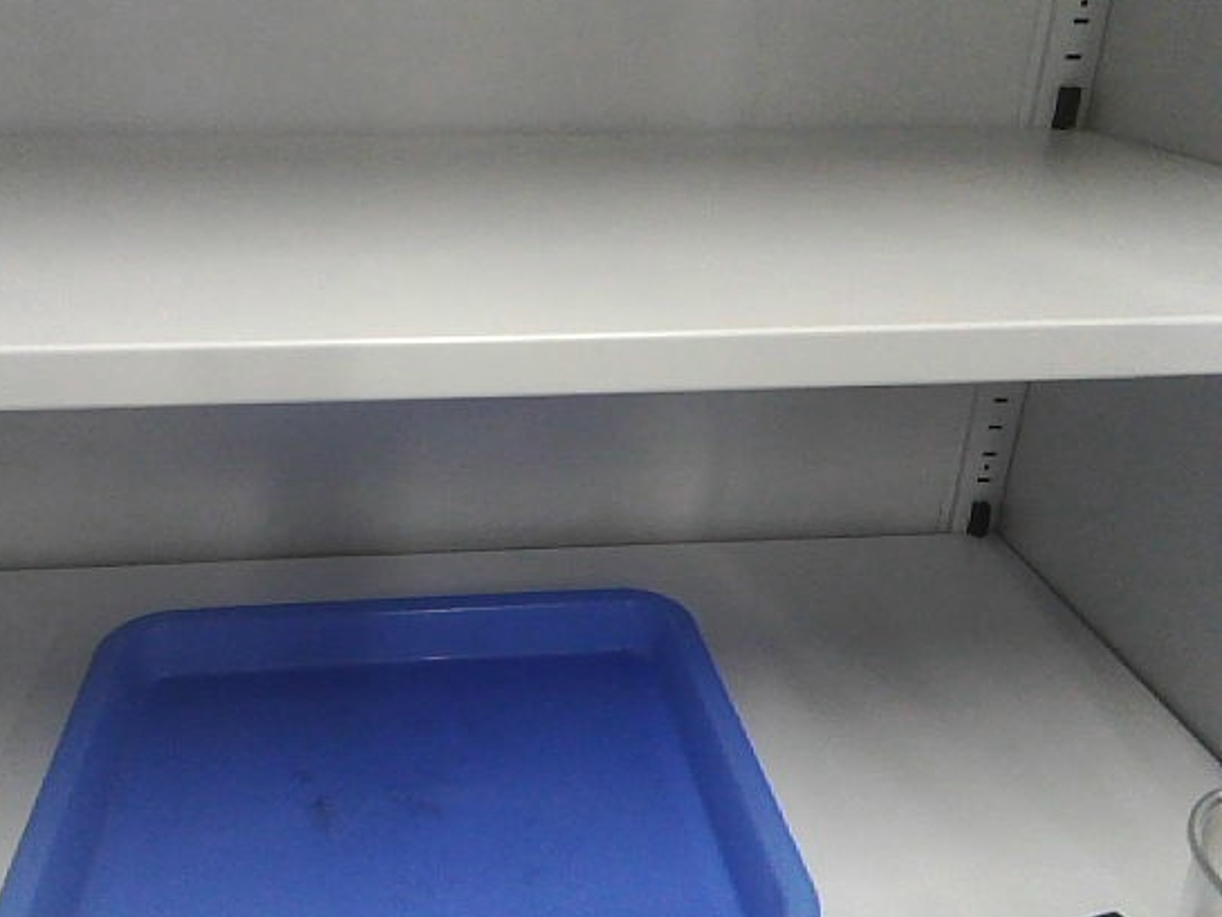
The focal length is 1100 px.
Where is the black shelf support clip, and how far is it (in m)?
(1070, 99), 0.661 m
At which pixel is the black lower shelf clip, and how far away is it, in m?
(980, 510), 0.783 m
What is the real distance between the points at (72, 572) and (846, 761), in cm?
50.0
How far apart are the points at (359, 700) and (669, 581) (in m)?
0.23
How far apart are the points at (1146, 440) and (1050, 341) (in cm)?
34.1
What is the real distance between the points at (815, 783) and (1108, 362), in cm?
28.8
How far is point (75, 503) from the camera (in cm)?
73.4
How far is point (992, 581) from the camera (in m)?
0.73
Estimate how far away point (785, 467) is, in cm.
76.0
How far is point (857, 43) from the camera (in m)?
0.65
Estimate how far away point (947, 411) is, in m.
0.76
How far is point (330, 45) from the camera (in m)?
0.63
